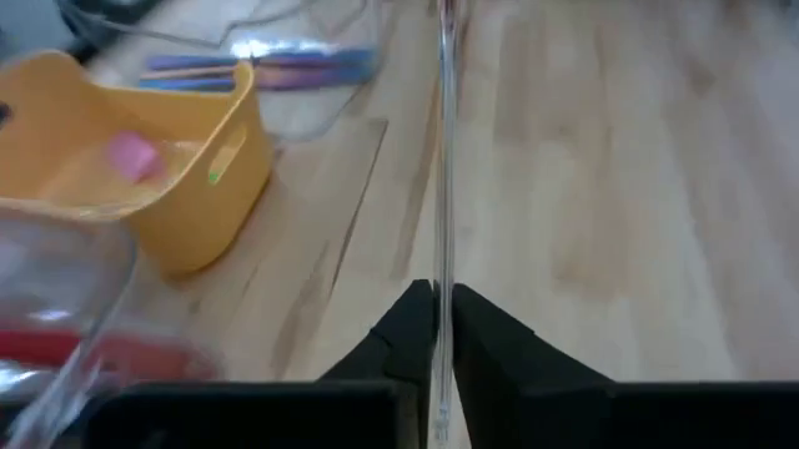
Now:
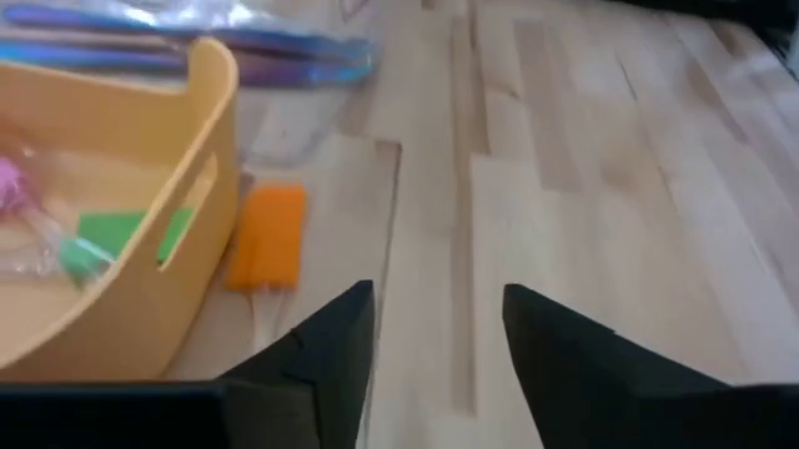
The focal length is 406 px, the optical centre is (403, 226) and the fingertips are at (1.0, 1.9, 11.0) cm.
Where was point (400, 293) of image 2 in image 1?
[368, 217]
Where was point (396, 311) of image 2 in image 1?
[363, 228]
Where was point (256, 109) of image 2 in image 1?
[292, 105]
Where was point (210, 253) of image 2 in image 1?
[251, 192]
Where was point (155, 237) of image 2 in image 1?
[207, 163]
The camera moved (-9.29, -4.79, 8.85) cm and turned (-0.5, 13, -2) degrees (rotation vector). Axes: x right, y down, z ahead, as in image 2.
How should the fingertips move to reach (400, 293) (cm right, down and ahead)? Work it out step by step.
In image 1: (368, 217)
Lens distortion: small
Without the rotation = (368, 217) rotated by (0.5, -13, 2) degrees = (272, 210)
Shift in x = 272 − 400 = -128 px
Pixels from centre = 272 − 403 = -131 px
Depth = (focal length × move right − pixels from centre × move ahead) / shift = (406 × (-9.29) − (-131) × 8.85) / (-128) = (-3771.74 − (-1159.35)) / (-128) = -2612.39 / (-128) = 20.4 cm
Right of the camera = (x − centre x) × depth / focal length = (400 − 403) × 20.4 / 406 = -0.2 cm
Down from the camera = (y − centre y) × depth / focal length = (293 − 226) × 20.4 / 406 = 3.4 cm
From the fingertips = (right, down, depth) − fingertips = (-0.2, 3.4, 20.4) − (1.0, 1.9, 11.0) = (-1.2, 1.5, 9.4) cm
Is that point where the fingertips would close? no
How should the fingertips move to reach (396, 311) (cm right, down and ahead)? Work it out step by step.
In image 1: (363, 228)
Lens distortion: small
Without the rotation = (363, 228) rotated by (0.5, -13, 2) degrees = (266, 221)
Shift in x = 266 − 396 = -130 px
Pixels from centre = 266 − 403 = -137 px
Depth = (focal length × move right − pixels from centre × move ahead) / shift = (406 × (-9.29) − (-137) × 8.85) / (-130) = (-3771.74 − (-1212.45)) / (-130) = -2559.29 / (-130) = 19.7 cm
Right of the camera = (x − centre x) × depth / focal length = (396 − 403) × 19.7 / 406 = -0.3 cm
Down from the camera = (y − centre y) × depth / focal length = (311 − 226) × 19.7 / 406 = 4.1 cm
From the fingertips = (right, down, depth) − fingertips = (-0.3, 4.1, 19.7) − (1.0, 1.9, 11.0) = (-1.3, 2.2, 8.7) cm
Is that point where the fingertips would close? no
